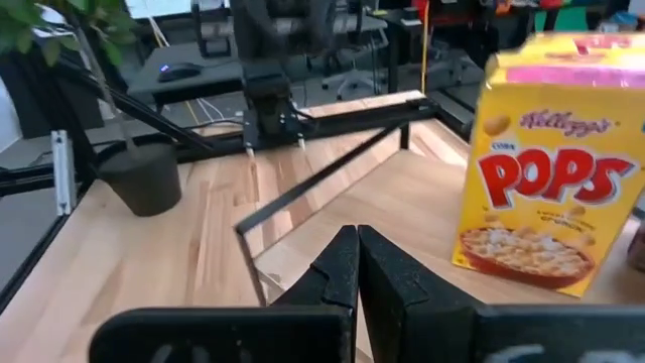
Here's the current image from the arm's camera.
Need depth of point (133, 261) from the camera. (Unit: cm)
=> Roughly 44.4 cm from the viewpoint.
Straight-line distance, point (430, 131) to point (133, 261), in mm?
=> I'd say 581 mm.
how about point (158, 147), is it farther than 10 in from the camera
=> yes
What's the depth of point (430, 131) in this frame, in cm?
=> Its depth is about 69.1 cm.
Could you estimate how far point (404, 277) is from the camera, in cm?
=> I'd say 6.9 cm.
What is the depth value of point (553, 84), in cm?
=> The depth is 13.8 cm.
